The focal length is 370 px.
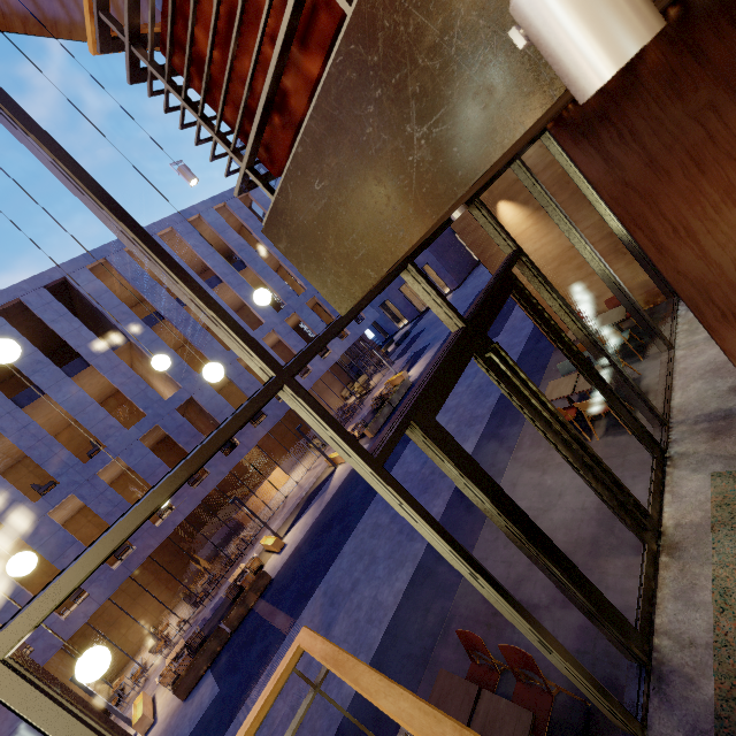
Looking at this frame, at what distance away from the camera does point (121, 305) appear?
18.2 metres

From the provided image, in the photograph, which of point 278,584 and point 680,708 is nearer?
point 680,708

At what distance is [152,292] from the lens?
19.2 m

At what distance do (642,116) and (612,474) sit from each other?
12.7 feet

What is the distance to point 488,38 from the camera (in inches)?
37.5

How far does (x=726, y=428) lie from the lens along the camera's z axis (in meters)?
4.99

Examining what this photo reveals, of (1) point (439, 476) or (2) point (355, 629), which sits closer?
(2) point (355, 629)

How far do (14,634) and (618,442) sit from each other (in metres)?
7.35

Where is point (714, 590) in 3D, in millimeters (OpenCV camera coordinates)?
(3563, 2286, 3781)

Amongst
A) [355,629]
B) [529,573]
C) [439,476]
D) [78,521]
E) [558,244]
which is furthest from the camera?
[78,521]

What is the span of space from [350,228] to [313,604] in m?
11.4

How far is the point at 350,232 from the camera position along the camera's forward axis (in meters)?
1.59

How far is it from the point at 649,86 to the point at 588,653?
6026 mm

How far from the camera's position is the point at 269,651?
33.0 ft

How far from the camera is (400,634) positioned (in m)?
7.05

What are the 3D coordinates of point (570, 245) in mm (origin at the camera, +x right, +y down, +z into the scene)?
(4718, -2847, 8555)

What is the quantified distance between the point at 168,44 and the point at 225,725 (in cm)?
1278

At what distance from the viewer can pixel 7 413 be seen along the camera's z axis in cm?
1477

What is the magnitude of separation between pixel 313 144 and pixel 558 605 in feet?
19.4

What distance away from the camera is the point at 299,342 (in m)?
22.5

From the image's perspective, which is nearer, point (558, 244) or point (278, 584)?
point (558, 244)

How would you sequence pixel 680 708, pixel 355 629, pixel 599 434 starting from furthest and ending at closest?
pixel 355 629
pixel 599 434
pixel 680 708

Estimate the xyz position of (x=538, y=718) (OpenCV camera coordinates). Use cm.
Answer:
(169, 347, 364)
